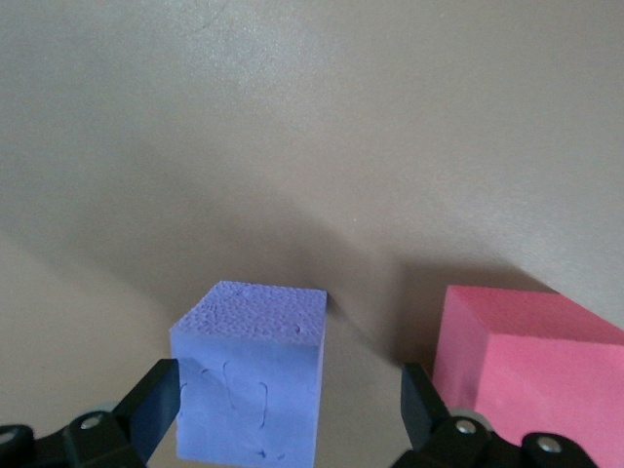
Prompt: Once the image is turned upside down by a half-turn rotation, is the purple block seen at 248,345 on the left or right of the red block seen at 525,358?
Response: Right

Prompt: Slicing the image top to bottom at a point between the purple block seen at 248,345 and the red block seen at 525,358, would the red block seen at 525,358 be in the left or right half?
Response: Right

